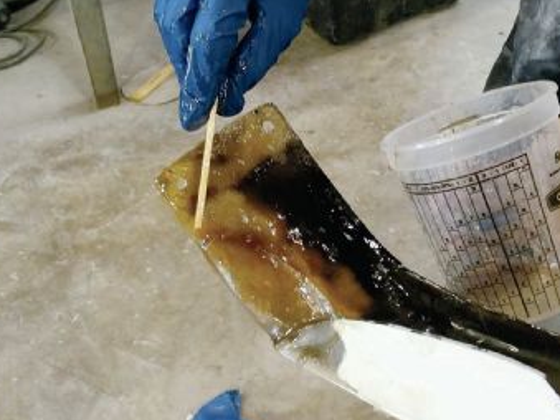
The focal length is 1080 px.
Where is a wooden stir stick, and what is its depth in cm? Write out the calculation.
Pixel: (205, 167)
Edge pixels: (195, 230), (215, 101)
Apparent size = √((215 - 195)² + (230 - 101)²) = 131 px
Real size ≈ 8.2 cm
Distance = focal length × real size / apparent size = 1080 × 8.2 / 131 = 67.6 cm
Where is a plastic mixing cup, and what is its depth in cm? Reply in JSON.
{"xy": [498, 200], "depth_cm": 62.8}
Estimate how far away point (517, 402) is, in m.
0.558
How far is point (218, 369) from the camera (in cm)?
95.6
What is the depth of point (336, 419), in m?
0.910
